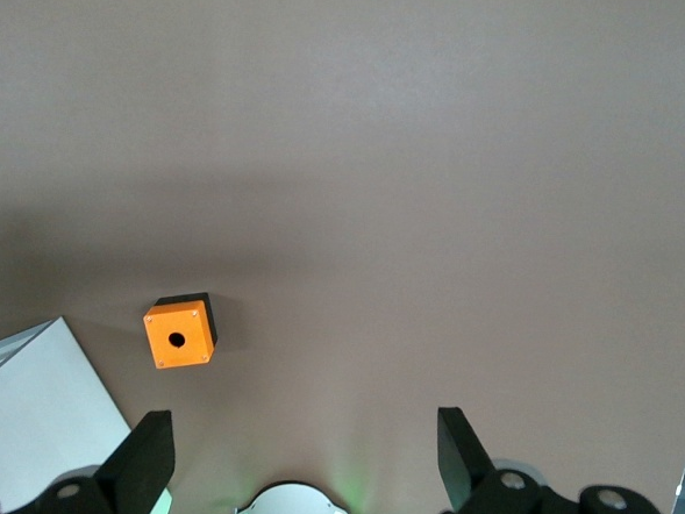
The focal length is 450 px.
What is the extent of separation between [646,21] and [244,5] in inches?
19.60

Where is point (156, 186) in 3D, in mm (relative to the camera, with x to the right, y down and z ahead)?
(-247, -93, 590)

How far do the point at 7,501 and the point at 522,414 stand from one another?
2.272ft

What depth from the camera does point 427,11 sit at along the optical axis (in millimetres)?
544

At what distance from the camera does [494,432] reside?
741mm

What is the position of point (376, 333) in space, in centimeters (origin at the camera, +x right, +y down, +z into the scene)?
(5.0, 11.4, 67.4)

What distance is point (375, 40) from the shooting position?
0.55m

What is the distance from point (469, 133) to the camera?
0.59 metres

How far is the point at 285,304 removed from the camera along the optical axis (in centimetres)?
65.2

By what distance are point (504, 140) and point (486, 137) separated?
0.02 m

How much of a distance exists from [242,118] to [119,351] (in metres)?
0.39

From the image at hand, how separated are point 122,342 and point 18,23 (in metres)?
0.43

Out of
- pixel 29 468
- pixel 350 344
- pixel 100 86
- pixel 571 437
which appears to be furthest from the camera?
pixel 571 437

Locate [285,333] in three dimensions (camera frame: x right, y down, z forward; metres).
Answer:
(-0.085, 0.113, 0.666)

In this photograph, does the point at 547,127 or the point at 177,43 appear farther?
the point at 547,127

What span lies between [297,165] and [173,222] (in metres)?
0.18

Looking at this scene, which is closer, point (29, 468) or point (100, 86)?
point (29, 468)

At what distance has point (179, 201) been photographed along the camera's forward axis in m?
0.60

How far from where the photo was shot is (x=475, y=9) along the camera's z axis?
54.6 cm

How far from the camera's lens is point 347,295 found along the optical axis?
2.142 ft

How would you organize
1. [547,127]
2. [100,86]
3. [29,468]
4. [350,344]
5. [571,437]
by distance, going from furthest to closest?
[571,437], [350,344], [547,127], [100,86], [29,468]

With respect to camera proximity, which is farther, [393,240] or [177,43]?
[393,240]

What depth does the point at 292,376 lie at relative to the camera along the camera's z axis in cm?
68.9
